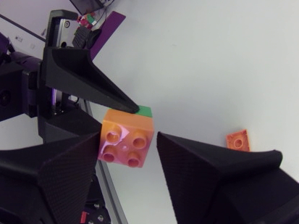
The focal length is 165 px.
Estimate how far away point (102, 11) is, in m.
1.054
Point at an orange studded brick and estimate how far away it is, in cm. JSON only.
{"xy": [124, 139], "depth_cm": 9.7}
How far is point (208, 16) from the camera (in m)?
0.325
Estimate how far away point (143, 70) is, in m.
0.422
